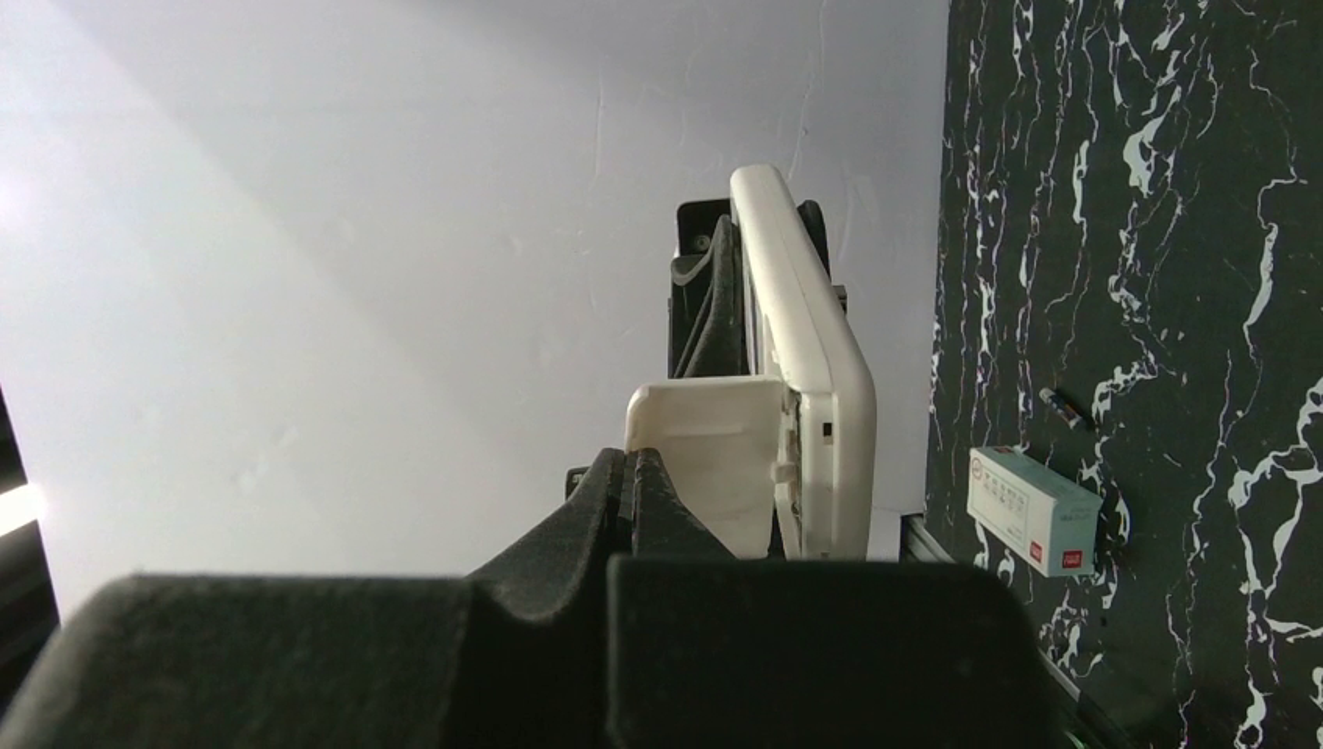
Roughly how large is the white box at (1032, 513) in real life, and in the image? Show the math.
Actual size ≈ 10.6 cm
Opposite edges: (969, 478), (1093, 547)
Apparent size = √((1093 - 969)² + (547 - 478)²) = 142 px
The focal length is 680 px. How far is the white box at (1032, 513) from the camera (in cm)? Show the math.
Depth = focal length × actual size / apparent size = 680 × 10.6 / 142 = 50.8 cm
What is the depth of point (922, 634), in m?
0.03
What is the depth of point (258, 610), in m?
0.03
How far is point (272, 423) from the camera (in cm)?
69.3
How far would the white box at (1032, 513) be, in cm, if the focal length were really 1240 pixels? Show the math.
Depth = focal length × actual size / apparent size = 1240 × 10.6 / 142 = 92.6 cm
